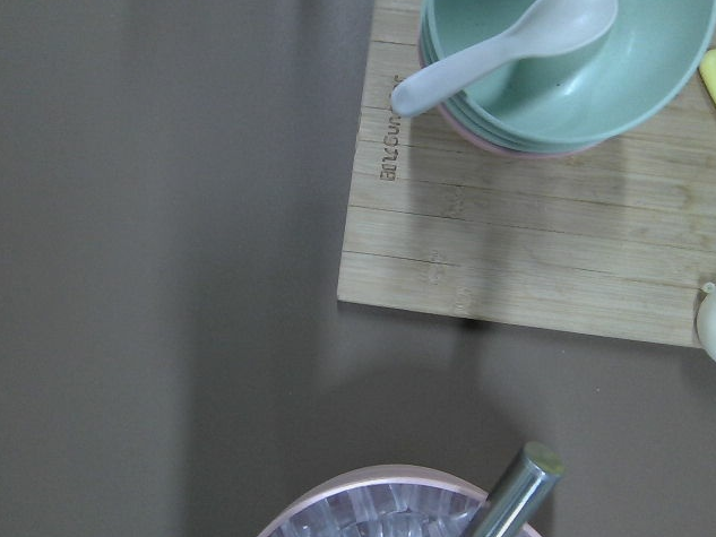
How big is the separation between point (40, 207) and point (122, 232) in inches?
2.52

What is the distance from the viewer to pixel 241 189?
36.7 cm

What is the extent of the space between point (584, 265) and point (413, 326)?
12.1 centimetres

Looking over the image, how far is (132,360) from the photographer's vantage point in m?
0.369

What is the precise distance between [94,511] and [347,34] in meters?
0.381

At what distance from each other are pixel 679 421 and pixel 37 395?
44.4 centimetres

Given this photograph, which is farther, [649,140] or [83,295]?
[83,295]

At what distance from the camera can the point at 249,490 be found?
363 mm

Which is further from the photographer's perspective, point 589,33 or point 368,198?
point 368,198

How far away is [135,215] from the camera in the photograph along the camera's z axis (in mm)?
371

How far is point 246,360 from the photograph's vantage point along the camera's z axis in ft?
1.197

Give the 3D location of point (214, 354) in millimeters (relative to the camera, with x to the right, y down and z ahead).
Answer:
(-100, 60, 366)

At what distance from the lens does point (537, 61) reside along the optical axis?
0.290 m

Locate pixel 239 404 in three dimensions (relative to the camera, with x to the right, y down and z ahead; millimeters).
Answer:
(-83, 95, 365)

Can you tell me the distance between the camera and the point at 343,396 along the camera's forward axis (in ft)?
1.185

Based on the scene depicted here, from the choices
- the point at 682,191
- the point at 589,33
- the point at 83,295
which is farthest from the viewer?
the point at 83,295

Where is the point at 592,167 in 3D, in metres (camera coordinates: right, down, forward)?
(0.157, -0.068, 0.350)

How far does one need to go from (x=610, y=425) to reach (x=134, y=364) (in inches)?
13.01

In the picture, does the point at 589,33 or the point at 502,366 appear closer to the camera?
the point at 589,33

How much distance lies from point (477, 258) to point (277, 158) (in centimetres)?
15.5

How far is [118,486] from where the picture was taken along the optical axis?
36.8 cm

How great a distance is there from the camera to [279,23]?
0.368 m

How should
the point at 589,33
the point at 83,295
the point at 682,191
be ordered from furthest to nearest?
the point at 83,295 → the point at 682,191 → the point at 589,33
